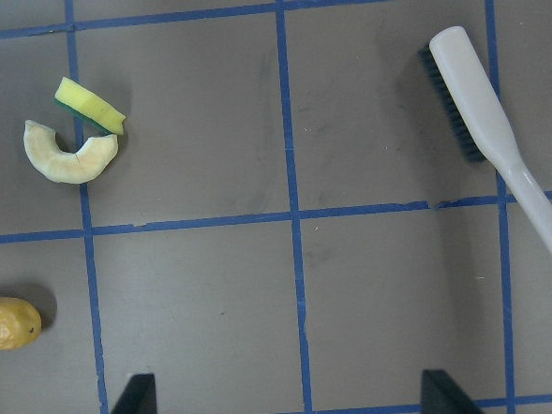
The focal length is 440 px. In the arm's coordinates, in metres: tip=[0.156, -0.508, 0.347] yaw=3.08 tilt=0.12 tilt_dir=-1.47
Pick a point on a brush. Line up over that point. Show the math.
Brush: pixel (477, 94)
Spot straight below the gripper: (273, 280)
Error right in the picture ≈ 0.209 m
Error up in the picture ≈ 0.192 m
Picture right, in the arm's axes = (cos(yaw), sin(yaw)) = (cos(3.08), sin(3.08)) = (-0.998, 0.062)
Picture up, in the arm's axes = (-sin(yaw), cos(yaw)) = (-0.062, -0.998)
Move = error right × picture right + error up × picture up = 0.209 × (-0.998, 0.062) + 0.192 × (-0.062, -0.998) = (-0.220, -0.179) m
Goal = tip + move = (0.156, -0.508) + (-0.220, -0.179) = (-0.064, -0.687) m
Length of the move = √((-0.220)² + (-0.179)²) = 0.284 m
Lined up to begin with (within 0.02 m)? 0.284 ≥ 0.02, so no
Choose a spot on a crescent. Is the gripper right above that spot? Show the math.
Crescent: pixel (65, 159)
Spot straight below the gripper: (273, 280)
Error right in the picture ≈ -0.227 m
Error up in the picture ≈ 0.140 m
Picture right, in the arm's axes = (cos(yaw), sin(yaw)) = (cos(3.08), sin(3.08)) = (-0.998, 0.062)
Picture up, in the arm's axes = (-sin(yaw), cos(yaw)) = (-0.062, -0.998)
Move = error right × picture right + error up × picture up = -0.227 × (-0.998, 0.062) + 0.140 × (-0.062, -0.998) = (0.218, -0.154) m
Goal = tip + move = (0.156, -0.508) + (0.218, -0.154) = (0.374, -0.662) m
Length of the move = √(0.218² + (-0.154)²) = 0.267 m
Lined up (within 0.02 m)? 0.267 ≥ 0.02, so no
